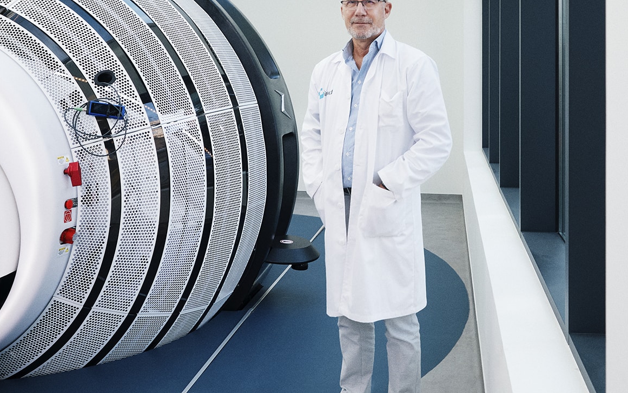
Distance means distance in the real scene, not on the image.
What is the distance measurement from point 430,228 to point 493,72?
1.43 m

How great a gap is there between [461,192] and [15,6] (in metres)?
5.49

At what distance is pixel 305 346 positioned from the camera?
3015 mm

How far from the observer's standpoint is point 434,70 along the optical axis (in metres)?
2.15

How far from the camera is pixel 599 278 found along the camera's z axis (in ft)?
4.44

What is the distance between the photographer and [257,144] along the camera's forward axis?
2.87 m

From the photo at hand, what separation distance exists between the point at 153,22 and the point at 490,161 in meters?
3.26

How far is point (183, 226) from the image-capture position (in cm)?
250

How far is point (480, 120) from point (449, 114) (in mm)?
830

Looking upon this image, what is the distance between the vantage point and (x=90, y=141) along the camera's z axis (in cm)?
225

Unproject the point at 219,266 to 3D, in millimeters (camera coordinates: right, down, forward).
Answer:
(-371, 277, 2753)

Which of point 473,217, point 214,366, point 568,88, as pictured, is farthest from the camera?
point 473,217

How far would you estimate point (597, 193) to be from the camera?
4.43 ft

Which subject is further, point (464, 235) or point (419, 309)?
point (464, 235)

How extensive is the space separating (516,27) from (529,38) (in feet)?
5.18

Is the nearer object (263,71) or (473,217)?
(263,71)

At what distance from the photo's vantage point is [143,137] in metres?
2.39

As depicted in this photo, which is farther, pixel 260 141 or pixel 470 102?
pixel 470 102

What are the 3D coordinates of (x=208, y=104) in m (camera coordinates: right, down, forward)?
(-0.39, -0.35, 2.64)

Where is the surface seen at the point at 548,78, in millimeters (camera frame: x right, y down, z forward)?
(839, -422, 2388)

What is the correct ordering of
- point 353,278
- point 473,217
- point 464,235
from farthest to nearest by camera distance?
point 464,235 → point 473,217 → point 353,278

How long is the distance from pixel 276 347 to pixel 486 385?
1035mm

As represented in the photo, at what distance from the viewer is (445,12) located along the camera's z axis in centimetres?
700
